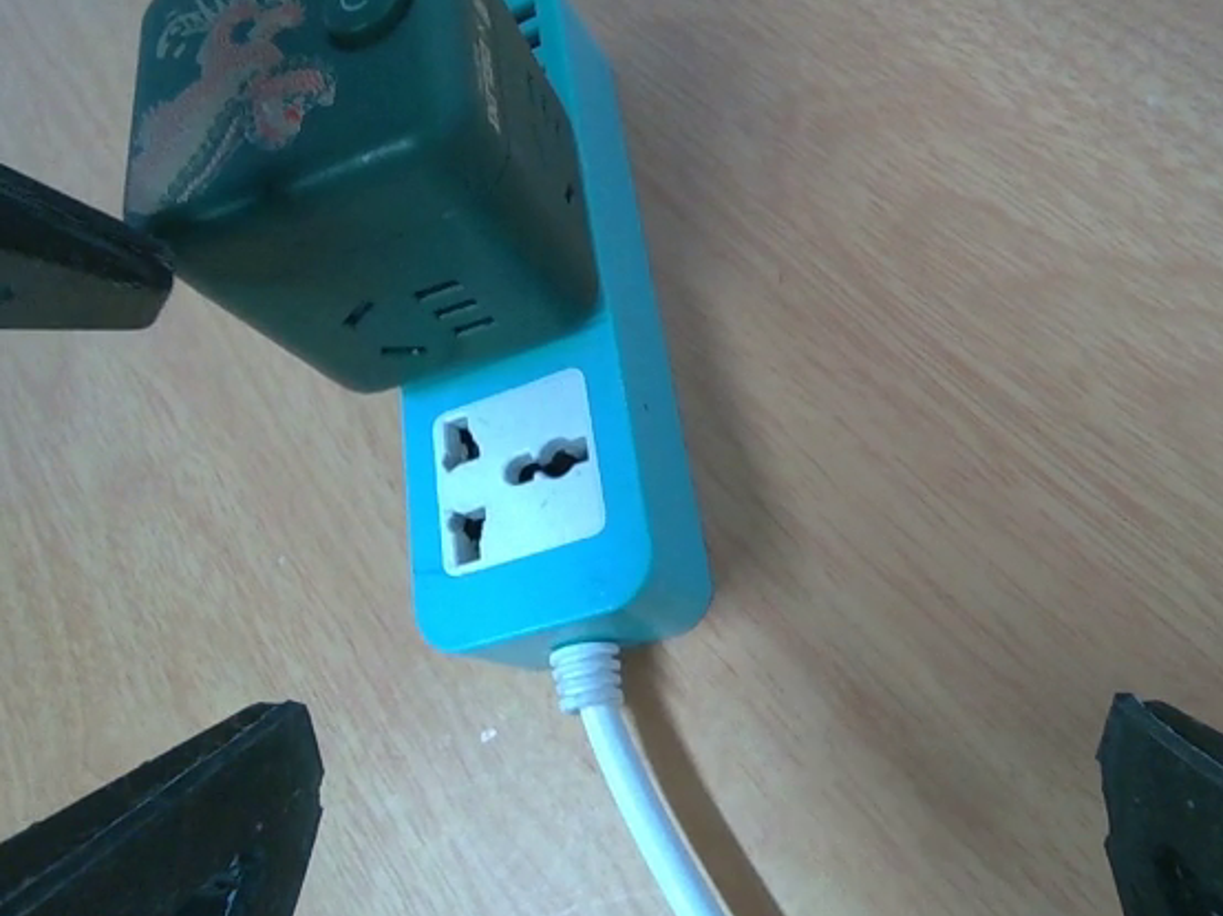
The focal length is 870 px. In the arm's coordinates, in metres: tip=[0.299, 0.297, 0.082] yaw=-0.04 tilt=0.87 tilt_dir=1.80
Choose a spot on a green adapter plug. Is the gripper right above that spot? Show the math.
Green adapter plug: at (356, 164)
Where the gripper would land: (824, 767)
Error right in the image ≈ -0.044 m
Error up in the image ≈ 0.075 m
Image right, in the arm's axes = (cos(yaw), sin(yaw)) = (cos(-0.04), sin(-0.04)) = (0.999, -0.040)
Image up, in the arm's axes = (-sin(yaw), cos(yaw)) = (0.040, 0.999)
Move = error right · image right + error up · image up = -0.044 · (0.999, -0.040) + 0.075 · (0.040, 0.999) = (-0.041, 0.077) m
New position = tip + move = (0.299, 0.297) + (-0.041, 0.077) = (0.258, 0.374) m
Distance to move = √((-0.041)² + 0.077²) = 0.087 m
Lined up (within 0.02 m)? 0.087 ≥ 0.02, so no
